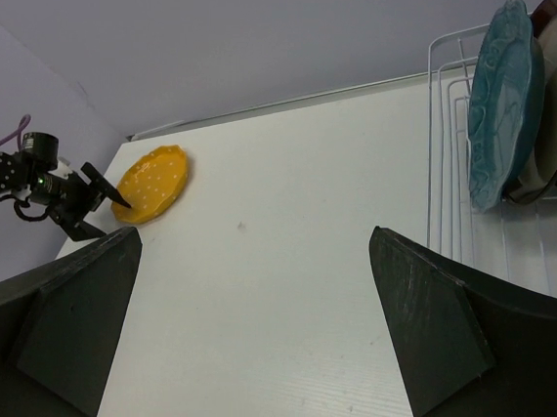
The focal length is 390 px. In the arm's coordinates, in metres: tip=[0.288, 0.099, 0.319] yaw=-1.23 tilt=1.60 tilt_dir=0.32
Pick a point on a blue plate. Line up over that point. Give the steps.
Blue plate: pixel (508, 79)
Spot straight below the gripper: (423, 409)
Offset right in the picture ≈ 0.181 m
Offset up in the picture ≈ 0.255 m
Picture right, in the arm's axes = (cos(yaw), sin(yaw)) = (cos(-1.23), sin(-1.23)) = (0.334, -0.942)
Picture up, in the arm's axes = (-sin(yaw), cos(yaw)) = (0.942, 0.334)
Move = offset right * picture right + offset up * picture up = 0.181 * (0.334, -0.942) + 0.255 * (0.942, 0.334) = (0.301, -0.085) m
Target = tip + move = (0.288, 0.099) + (0.301, -0.085) = (0.589, 0.014) m
Distance to move = sqrt(0.301^2 + (-0.085)^2) = 0.313 m
Already lined up (within 0.02 m)? 0.313 >= 0.02, so no
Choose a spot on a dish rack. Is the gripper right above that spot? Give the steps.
Dish rack: pixel (517, 243)
Spot straight below the gripper: (423, 409)
Offset right in the picture ≈ 0.134 m
Offset up in the picture ≈ 0.137 m
Picture right, in the arm's axes = (cos(yaw), sin(yaw)) = (cos(-1.23), sin(-1.23)) = (0.334, -0.942)
Picture up, in the arm's axes = (-sin(yaw), cos(yaw)) = (0.942, 0.334)
Move = offset right * picture right + offset up * picture up = 0.134 * (0.334, -0.942) + 0.137 * (0.942, 0.334) = (0.174, -0.080) m
Target = tip + move = (0.288, 0.099) + (0.174, -0.080) = (0.462, 0.019) m
Distance to move = sqrt(0.174^2 + (-0.080)^2) = 0.192 m
Lined up (within 0.02 m)? 0.192 >= 0.02, so no
